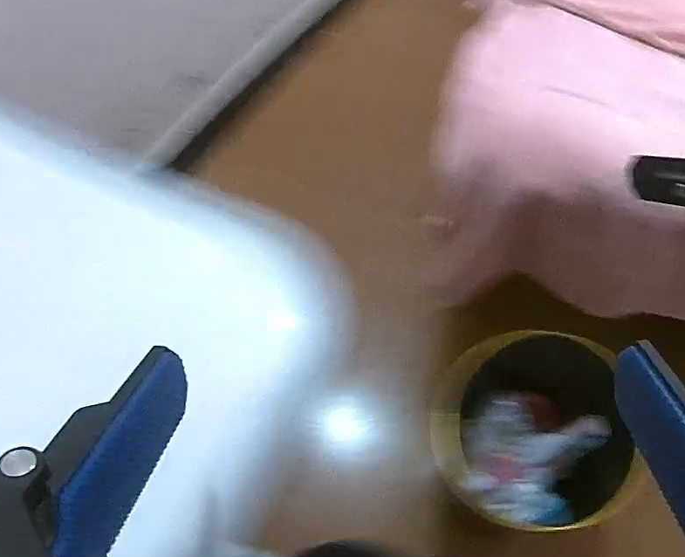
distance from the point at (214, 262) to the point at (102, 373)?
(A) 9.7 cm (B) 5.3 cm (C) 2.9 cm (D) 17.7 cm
B
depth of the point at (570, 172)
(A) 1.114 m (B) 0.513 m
B
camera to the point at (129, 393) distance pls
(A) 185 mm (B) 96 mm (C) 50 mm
B
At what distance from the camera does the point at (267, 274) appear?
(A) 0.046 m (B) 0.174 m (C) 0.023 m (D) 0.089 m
B
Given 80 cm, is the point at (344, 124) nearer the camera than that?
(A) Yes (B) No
B
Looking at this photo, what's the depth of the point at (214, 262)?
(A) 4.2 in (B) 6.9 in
B
